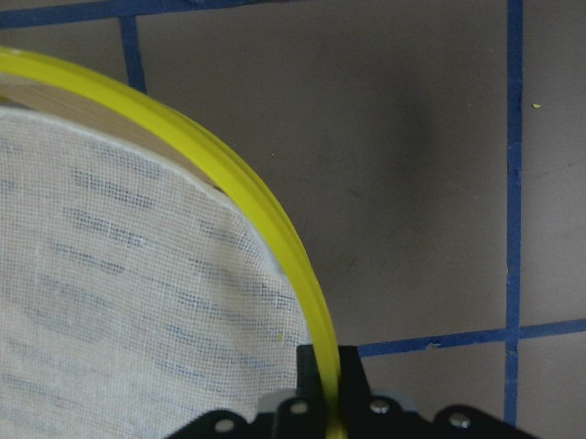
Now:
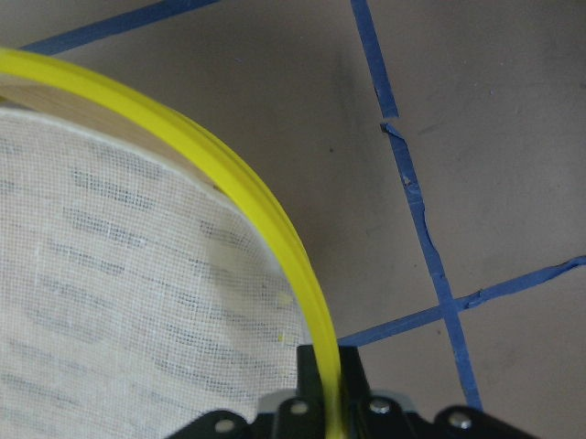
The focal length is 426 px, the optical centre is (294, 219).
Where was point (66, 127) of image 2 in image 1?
moved
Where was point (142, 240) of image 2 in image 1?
moved
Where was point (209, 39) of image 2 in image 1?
out of view
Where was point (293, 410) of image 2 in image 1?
on the gripper
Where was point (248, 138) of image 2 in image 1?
hidden
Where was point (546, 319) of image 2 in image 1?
hidden
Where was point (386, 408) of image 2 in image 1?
on the gripper
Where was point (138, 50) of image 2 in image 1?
out of view
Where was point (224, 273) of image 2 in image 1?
moved
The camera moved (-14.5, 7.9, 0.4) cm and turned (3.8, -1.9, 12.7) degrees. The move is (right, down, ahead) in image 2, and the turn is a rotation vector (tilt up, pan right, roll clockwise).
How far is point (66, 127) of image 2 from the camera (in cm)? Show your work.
In image 1: it moved, so can't triangulate
Estimated depth ~ 14.6 cm
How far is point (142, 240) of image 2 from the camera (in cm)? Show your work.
In image 1: it moved, so can't triangulate
Estimated depth ~ 16.2 cm
